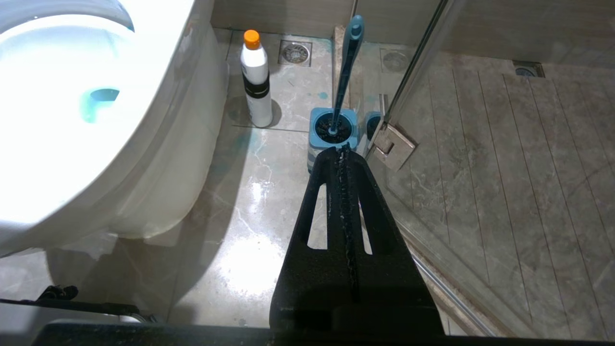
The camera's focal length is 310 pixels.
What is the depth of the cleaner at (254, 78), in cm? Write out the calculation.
Real size ≈ 5.9 cm
Edges: (243, 80), (269, 76)
Size in pixels = √((269 − 243)² + (80 − 76)²) = 26 px
Depth = focal length × real size / size in pixels = 310 × 5.9 / 26 = 70.3 cm
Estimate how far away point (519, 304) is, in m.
0.659
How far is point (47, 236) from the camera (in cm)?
33.5
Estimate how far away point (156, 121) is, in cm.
40.7
